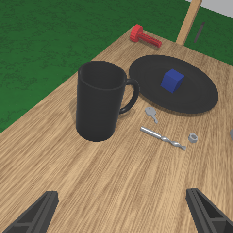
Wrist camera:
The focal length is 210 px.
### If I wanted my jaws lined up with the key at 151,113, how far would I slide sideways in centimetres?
To be in line with the key at 151,113, the fingertips should slide 5.3 centimeters right.

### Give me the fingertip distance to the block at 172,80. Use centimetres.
Measured from the fingertips, the block at 172,80 is 39.3 centimeters away.

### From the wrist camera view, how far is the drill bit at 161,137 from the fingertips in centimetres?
Measured from the fingertips, the drill bit at 161,137 is 28.0 centimeters away.

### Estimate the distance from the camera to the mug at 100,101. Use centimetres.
The distance between the lens and the mug at 100,101 is 28.5 centimeters.

